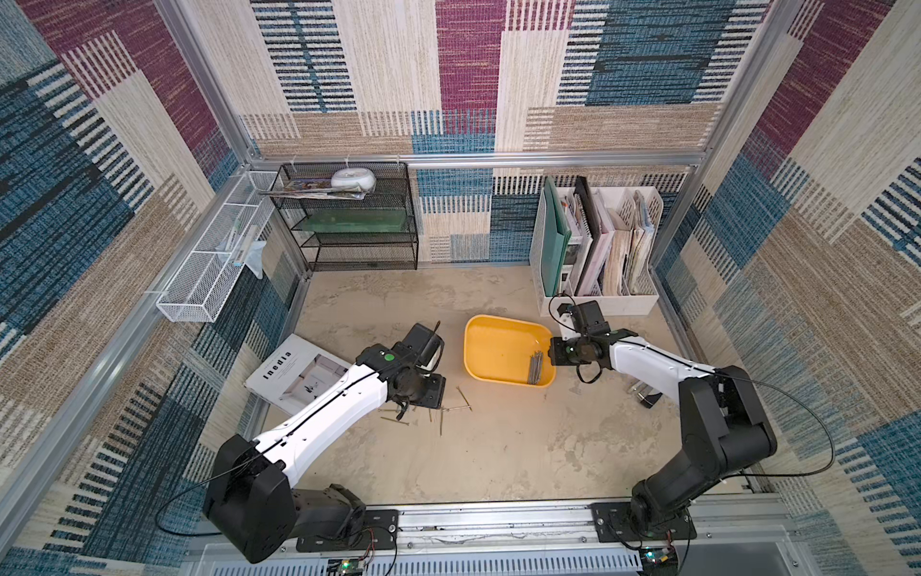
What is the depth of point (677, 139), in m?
0.941
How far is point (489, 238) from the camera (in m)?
1.191
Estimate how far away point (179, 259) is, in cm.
70.4
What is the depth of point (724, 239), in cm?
92.7
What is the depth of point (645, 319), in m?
1.083
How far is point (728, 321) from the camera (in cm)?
92.0
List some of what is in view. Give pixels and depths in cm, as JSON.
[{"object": "black wire mesh shelf", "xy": [340, 216], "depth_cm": 107.2}, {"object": "green folder", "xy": [557, 231], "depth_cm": 86.8}, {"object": "white round object on shelf", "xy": [364, 179], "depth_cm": 89.7}]
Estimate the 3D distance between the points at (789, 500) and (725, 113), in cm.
87.6
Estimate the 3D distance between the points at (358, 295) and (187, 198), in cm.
50.5
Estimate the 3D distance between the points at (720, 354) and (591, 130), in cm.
67.2
